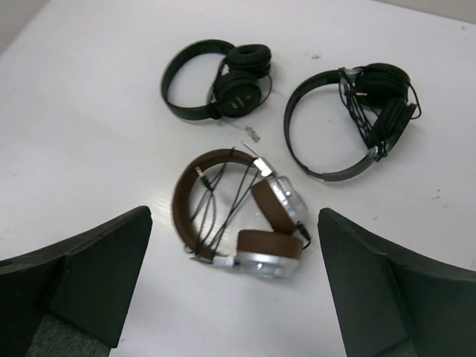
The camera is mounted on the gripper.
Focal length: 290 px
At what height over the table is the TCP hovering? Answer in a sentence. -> The tips are 9.5 inches up.
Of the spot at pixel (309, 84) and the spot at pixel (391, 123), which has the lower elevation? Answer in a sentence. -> The spot at pixel (309, 84) is lower.
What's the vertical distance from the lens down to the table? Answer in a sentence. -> The camera is at 15.2 inches.
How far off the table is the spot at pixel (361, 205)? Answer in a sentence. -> It's 0.0 inches up.
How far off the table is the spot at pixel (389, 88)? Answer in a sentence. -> It's 2.4 inches up.
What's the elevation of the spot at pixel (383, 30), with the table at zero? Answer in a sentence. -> Its height is 0.0 inches.
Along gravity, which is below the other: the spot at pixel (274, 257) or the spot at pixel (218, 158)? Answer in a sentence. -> The spot at pixel (218, 158) is lower.
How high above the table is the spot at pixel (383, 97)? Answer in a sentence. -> Its height is 2.1 inches.
